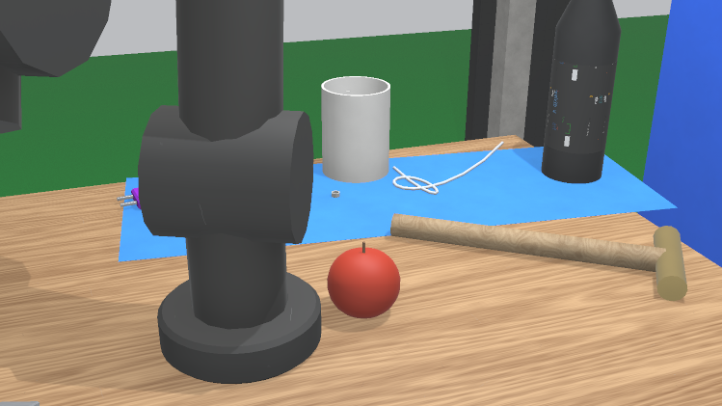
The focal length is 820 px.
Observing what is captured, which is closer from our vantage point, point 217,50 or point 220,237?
point 217,50

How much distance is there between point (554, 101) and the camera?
3.259 ft

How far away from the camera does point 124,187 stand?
995 mm

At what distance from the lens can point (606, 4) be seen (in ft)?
3.081

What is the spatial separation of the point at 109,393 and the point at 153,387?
33mm

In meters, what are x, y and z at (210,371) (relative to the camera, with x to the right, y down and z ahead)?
(-0.117, 0.131, 0.636)

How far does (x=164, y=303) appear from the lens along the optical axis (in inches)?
27.02

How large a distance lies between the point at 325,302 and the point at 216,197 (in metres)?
0.203

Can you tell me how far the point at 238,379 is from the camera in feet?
2.091

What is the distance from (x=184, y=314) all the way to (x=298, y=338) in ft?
0.321

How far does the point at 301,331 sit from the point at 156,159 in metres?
0.178

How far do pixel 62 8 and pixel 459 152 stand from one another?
2.861 ft

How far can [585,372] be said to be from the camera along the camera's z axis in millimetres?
659

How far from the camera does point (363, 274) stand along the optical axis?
69.8 cm

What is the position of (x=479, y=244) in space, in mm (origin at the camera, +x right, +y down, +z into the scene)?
(122, 43, 842)

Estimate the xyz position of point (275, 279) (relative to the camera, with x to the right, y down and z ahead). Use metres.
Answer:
(-0.069, 0.061, 0.654)

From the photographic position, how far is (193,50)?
583 mm

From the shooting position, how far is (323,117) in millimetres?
1005

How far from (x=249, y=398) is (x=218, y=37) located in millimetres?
272
